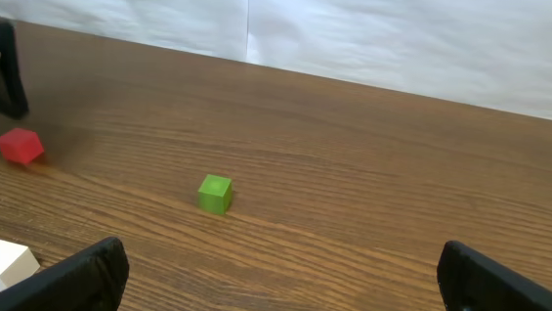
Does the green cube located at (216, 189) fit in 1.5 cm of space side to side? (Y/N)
N

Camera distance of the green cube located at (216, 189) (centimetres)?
32.0 cm

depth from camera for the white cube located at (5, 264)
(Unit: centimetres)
22.9 cm

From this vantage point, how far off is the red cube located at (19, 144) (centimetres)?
34.4 cm

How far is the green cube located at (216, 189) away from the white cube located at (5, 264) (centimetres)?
16.9 cm

